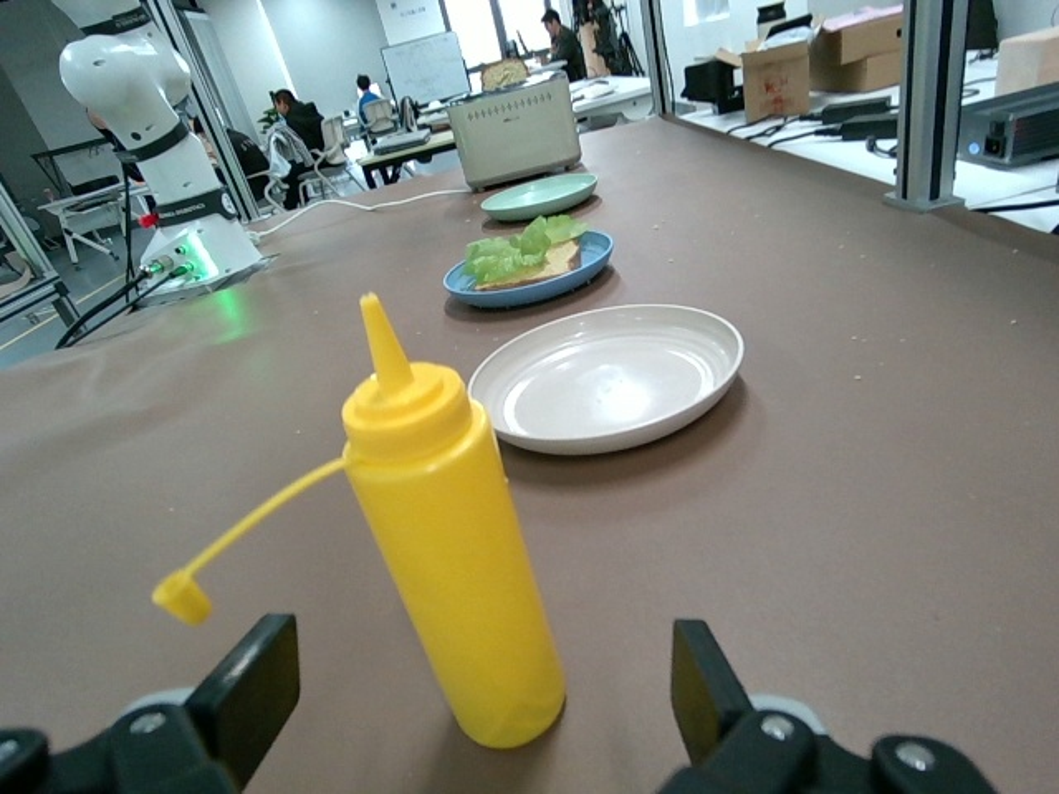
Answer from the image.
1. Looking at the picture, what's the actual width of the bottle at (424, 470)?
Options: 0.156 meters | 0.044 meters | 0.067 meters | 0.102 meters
0.044 meters
